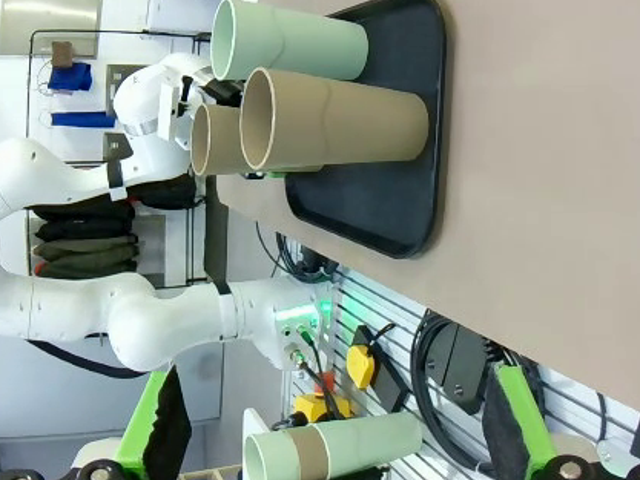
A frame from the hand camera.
By my estimate, point x=54, y=52 is 3702 mm from the camera.
Between point x=98, y=301 and point x=54, y=52, the distance is 3572 mm.
A string stretched from point x=32, y=295 to point x=313, y=207 would measure 520 mm.
Point x=98, y=301 sits 902 mm from the camera.
Point x=313, y=207 lies at roughly 728 mm from the camera.
Measured from the camera, the closer of point x=32, y=295 and point x=89, y=91 is point x=32, y=295.
Point x=508, y=137 lies at roughly 413 mm from the camera.
From the viewpoint of this photo, point x=485, y=88 is 432 mm away.
